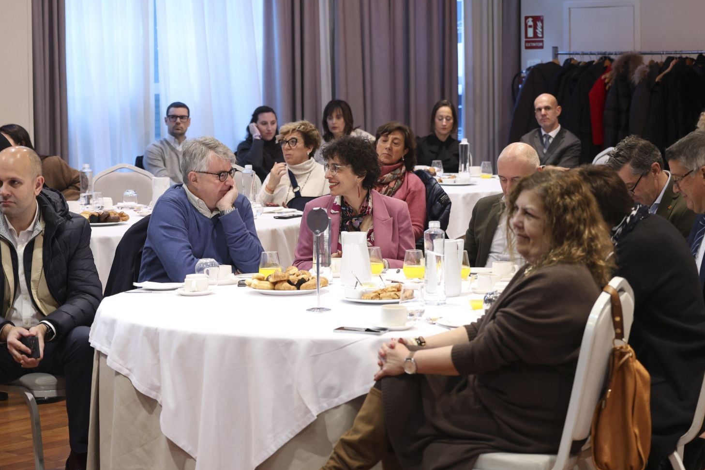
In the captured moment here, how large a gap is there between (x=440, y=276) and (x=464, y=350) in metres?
0.83

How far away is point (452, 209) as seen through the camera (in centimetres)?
678

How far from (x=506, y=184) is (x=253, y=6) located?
17.6 ft

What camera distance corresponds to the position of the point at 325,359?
285cm

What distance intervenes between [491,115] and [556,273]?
835 cm

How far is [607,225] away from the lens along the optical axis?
2.97 m

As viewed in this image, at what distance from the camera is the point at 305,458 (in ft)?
9.57

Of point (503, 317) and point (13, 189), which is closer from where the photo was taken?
point (503, 317)

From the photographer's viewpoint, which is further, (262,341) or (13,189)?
(13,189)

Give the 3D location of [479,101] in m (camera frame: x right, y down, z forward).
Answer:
(1.36, -1.43, 10.58)

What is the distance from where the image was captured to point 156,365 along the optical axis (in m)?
3.09

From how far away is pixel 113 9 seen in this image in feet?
27.8

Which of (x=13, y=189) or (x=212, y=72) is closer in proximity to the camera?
(x=13, y=189)

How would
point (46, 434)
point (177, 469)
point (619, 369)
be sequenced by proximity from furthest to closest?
point (46, 434) > point (177, 469) > point (619, 369)

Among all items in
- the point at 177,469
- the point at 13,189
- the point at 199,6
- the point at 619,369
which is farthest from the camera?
the point at 199,6

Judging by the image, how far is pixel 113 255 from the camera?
535 centimetres

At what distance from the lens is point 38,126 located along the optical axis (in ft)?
26.1

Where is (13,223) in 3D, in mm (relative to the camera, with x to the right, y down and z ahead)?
(-1285, -43, 3776)

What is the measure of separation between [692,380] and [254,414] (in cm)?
131

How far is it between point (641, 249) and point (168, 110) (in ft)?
20.0

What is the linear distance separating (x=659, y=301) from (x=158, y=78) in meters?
6.64

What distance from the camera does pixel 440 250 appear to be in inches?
133

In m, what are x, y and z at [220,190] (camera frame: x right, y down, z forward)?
(-0.54, -0.18, 4.05)
